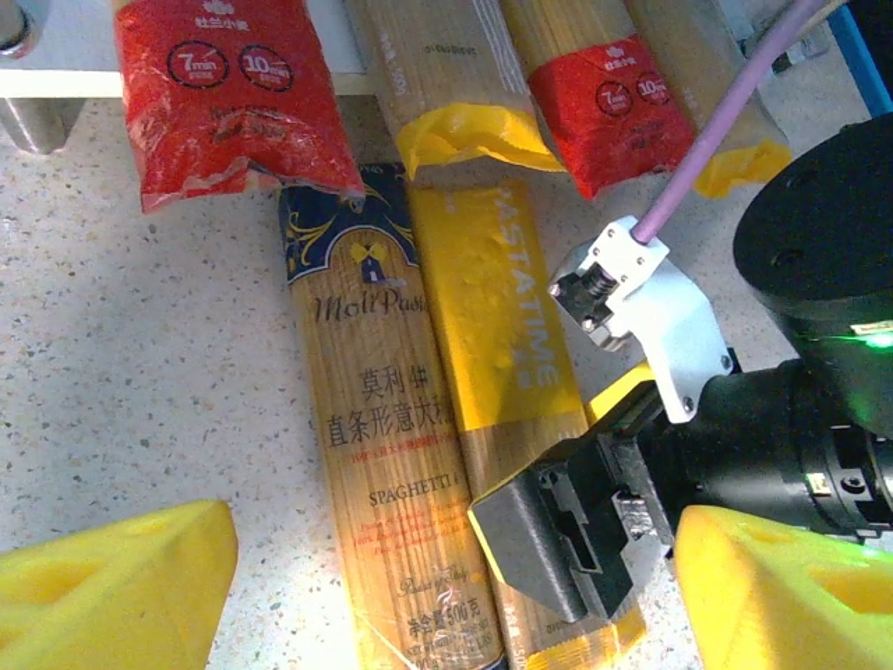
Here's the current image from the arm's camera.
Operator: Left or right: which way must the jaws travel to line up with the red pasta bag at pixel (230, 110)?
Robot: Should be left.
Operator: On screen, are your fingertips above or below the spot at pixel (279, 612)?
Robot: The fingertips appear above the spot at pixel (279, 612) in the frame.
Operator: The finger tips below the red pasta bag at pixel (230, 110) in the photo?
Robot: Yes.
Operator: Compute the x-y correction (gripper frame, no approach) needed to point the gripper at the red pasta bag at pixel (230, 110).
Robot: It's 82 millimetres left and 56 millimetres up in the gripper's frame.
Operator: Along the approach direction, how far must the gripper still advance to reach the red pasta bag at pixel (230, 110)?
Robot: It's 142 millimetres.
